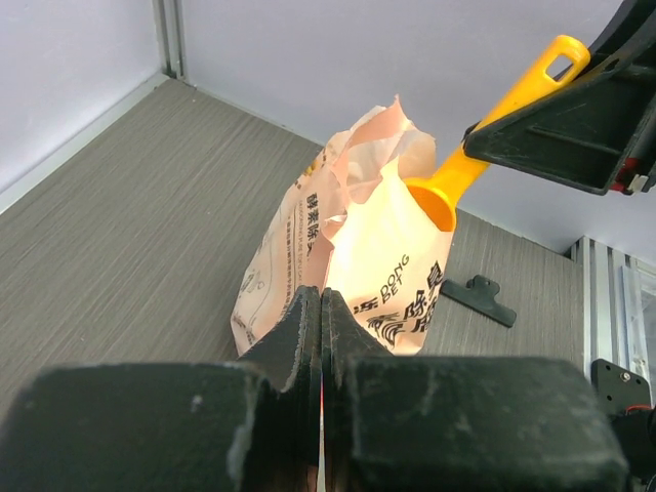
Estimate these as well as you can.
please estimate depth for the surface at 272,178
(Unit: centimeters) I'd say 56.4 centimeters.
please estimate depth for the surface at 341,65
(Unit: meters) Maybe 0.569 meters.
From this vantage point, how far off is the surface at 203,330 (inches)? Roughly 16.8 inches.
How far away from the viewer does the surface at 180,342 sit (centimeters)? The surface at 180,342 sits about 41.4 centimeters away.
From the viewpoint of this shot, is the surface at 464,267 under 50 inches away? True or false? True.
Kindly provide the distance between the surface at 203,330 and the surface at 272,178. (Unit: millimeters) Approximately 236 millimeters.
